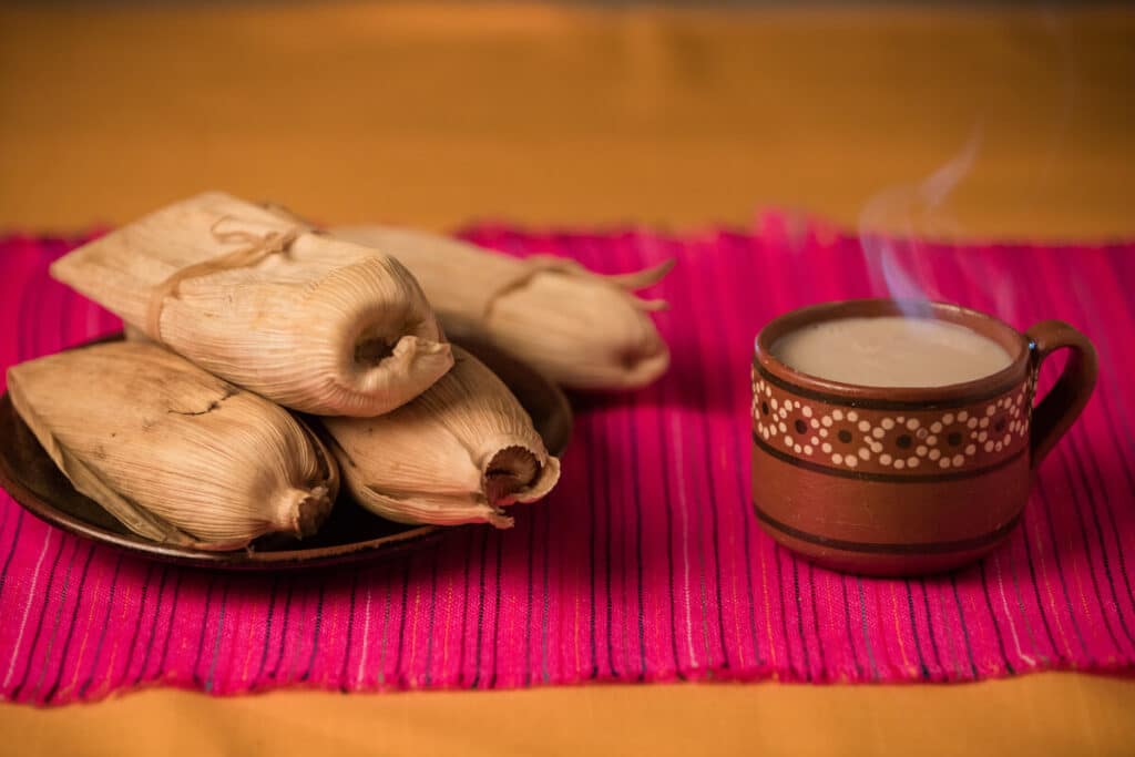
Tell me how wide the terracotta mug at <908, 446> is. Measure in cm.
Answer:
11.2 cm
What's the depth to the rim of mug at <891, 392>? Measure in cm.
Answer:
73.2 cm
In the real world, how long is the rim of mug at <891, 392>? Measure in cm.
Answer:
8.9 cm
